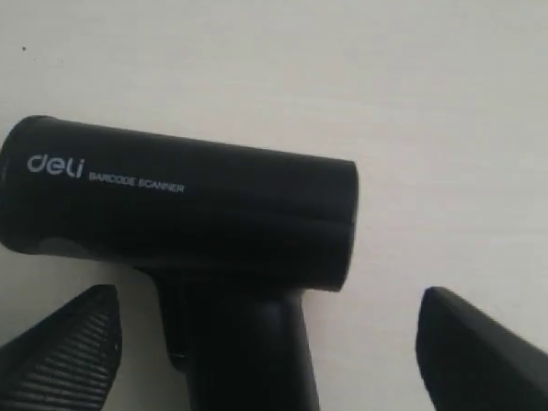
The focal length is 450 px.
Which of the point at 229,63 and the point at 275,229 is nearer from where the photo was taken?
the point at 275,229

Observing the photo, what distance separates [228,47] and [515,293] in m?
0.151

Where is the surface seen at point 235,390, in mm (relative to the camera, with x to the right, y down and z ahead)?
(-11, 51, 127)

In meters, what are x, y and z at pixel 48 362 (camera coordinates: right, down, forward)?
(-0.041, 0.029, 0.084)

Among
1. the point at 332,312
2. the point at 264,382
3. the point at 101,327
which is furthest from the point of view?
the point at 332,312

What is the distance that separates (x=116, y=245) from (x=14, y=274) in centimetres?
8.0

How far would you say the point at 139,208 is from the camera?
0.124 metres

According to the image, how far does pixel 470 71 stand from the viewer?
0.188m

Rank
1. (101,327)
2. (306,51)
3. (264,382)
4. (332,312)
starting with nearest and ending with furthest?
(101,327), (264,382), (332,312), (306,51)

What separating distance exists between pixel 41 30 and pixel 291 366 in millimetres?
184

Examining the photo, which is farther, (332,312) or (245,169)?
(332,312)

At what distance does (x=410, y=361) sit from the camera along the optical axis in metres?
0.165

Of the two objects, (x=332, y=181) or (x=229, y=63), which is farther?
(x=229, y=63)

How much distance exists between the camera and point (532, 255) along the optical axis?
6.71 inches

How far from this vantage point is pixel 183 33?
0.660ft

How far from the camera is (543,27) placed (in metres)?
0.191

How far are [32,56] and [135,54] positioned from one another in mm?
48

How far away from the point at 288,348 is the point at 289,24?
0.138 meters

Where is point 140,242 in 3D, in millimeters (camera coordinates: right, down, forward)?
(-37, 10, 127)

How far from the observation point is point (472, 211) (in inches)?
6.89

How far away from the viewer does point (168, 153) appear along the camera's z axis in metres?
0.130

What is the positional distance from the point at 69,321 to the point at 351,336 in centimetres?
10.5

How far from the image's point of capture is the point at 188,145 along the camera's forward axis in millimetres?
134
